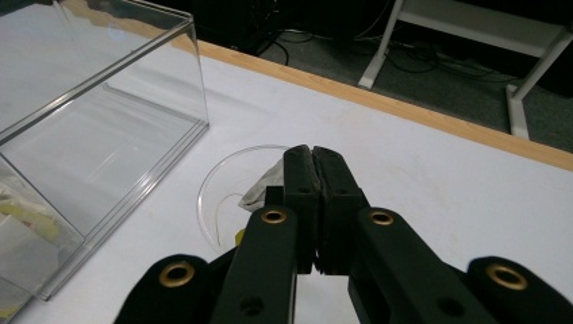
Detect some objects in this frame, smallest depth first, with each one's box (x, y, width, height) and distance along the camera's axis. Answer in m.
- clear acrylic box: [0, 0, 208, 300]; 0.168 m
- white desk: [14, 43, 559, 281]; 0.276 m
- white desk: [358, 0, 215, 139]; 1.408 m

